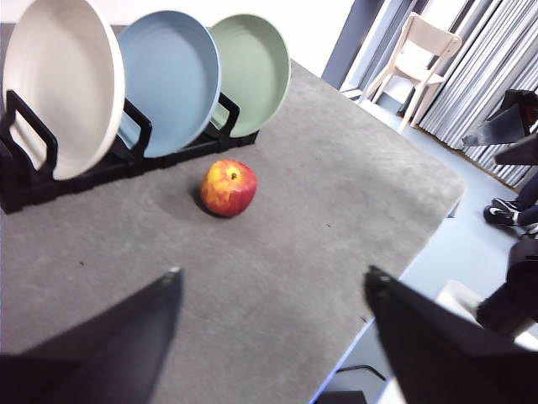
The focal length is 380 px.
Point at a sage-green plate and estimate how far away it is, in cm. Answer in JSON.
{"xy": [253, 71], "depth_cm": 63.8}
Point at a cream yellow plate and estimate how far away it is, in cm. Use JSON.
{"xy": [63, 84], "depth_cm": 45.9}
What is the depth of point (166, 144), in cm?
51.4
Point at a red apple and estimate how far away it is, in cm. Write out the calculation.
Location: (229, 188)
Edges: (215, 213), (240, 162)
Size in the image = √((240 − 215)² + (213 − 162)²) = 57 px
Actual size ≈ 7.6 cm
Depth = focal length × actual size ÷ size in the image = 380 × 7.6 ÷ 57 = 50.7 cm
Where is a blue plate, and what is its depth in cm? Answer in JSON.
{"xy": [167, 81], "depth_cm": 53.3}
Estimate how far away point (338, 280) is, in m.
0.51
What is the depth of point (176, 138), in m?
0.51
